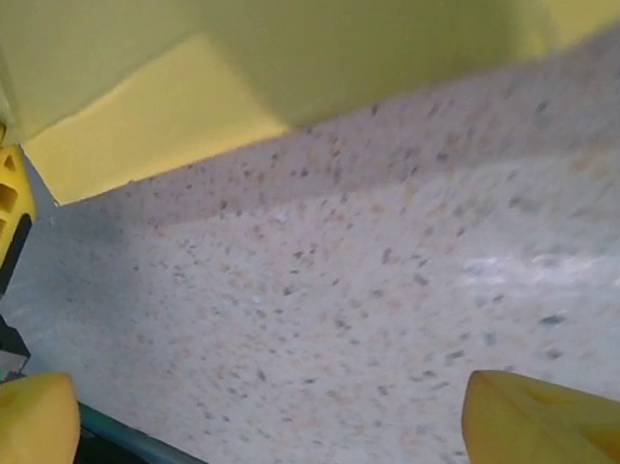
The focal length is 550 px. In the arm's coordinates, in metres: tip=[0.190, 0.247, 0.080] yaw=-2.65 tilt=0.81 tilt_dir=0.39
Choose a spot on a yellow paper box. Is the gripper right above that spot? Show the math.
Yellow paper box: at (152, 13)
Spot straight below the gripper: (469, 260)
Gap right in the image ≈ -0.069 m
Gap up in the image ≈ 0.059 m
Image right, in the arm's axes = (cos(yaw), sin(yaw)) = (cos(-2.65), sin(-2.65)) = (-0.882, -0.472)
Image up, in the arm's axes = (-sin(yaw), cos(yaw)) = (0.472, -0.882)
Move = gap right * image right + gap up * image up = -0.069 * (-0.882, -0.472) + 0.059 * (0.472, -0.882) = (0.089, -0.019) m
New position = tip + move = (0.190, 0.247) + (0.089, -0.019) = (0.279, 0.228) m
Length of the move = sqrt(0.089^2 + (-0.019)^2) = 0.091 m
Lined up (within 0.02 m)? 0.091 >= 0.02, so no
